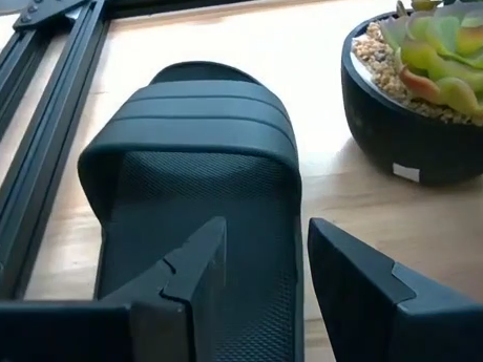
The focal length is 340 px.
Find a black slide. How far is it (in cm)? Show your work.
Pixel: (193, 184)
Edge pixels: (94, 214), (300, 211)
Size in pixels = sqrt((300 - 94)^2 + (214 - 211)^2) = 206 px
Actual size: about 9.3 cm
Depth = focal length * actual size / size in pixels = 340 * 9.3 / 206 = 15.3 cm
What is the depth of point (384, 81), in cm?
14.6
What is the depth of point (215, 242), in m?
0.085
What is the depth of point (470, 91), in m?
0.118
